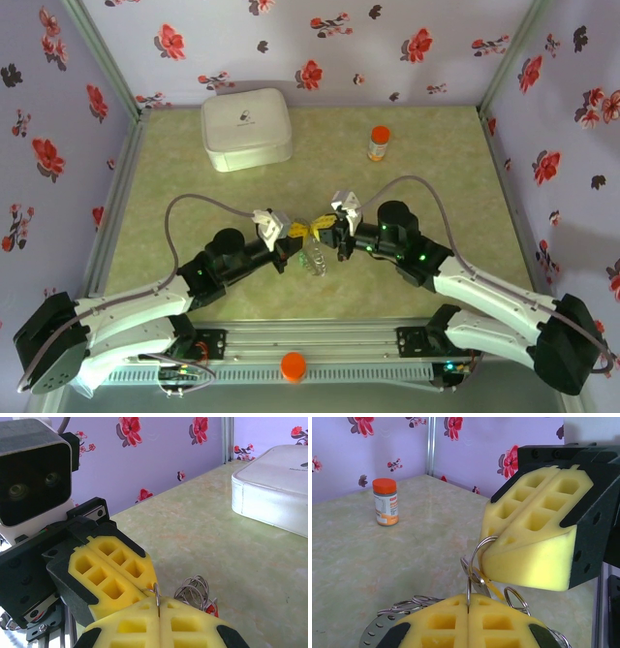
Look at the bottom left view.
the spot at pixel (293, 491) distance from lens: 35.4cm
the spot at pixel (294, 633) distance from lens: 25.7cm
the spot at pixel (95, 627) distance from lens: 6.5cm
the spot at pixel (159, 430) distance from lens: 66.0cm
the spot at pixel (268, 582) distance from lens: 32.1cm
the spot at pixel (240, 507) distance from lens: 46.6cm
